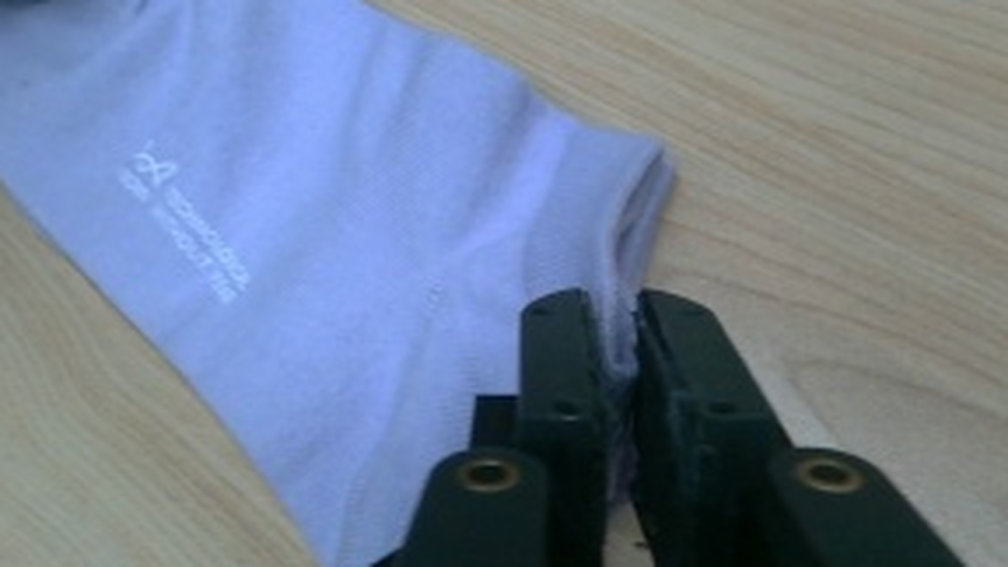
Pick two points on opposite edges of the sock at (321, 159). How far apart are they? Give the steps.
Actual size ≈ 8.7 cm
Edges: (130, 320), (460, 43)
Size in pixels = √((460 − 130)² + (320 − 43)²) = 431 px
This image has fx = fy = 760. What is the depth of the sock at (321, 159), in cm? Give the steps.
Depth = focal length × actual size / size in pixels = 760 × 8.7 / 431 = 15.3 cm
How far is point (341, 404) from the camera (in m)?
0.122
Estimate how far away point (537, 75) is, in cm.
16.3
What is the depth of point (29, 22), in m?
0.177
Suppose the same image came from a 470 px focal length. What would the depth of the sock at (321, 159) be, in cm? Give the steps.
Depth = focal length × actual size / size in pixels = 470 × 8.7 / 431 = 9.5 cm
